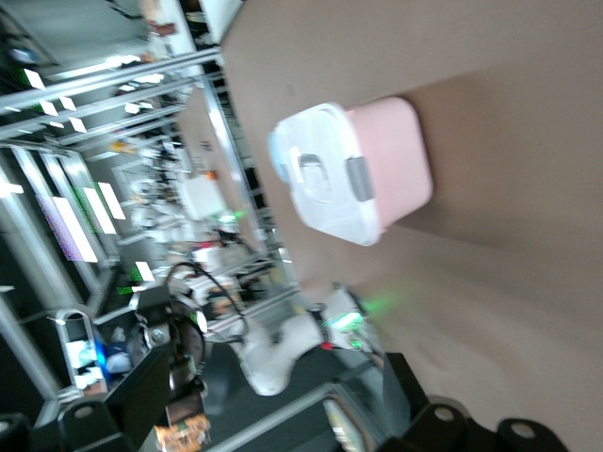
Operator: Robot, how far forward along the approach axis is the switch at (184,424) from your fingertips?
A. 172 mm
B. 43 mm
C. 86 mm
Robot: A.
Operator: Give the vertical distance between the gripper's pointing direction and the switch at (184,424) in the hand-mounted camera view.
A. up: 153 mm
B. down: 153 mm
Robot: B.
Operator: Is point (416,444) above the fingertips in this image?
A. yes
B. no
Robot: B.
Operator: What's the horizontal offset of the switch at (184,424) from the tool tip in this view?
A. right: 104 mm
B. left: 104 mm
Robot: B.
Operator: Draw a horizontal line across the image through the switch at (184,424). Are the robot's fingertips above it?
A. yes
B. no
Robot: A.
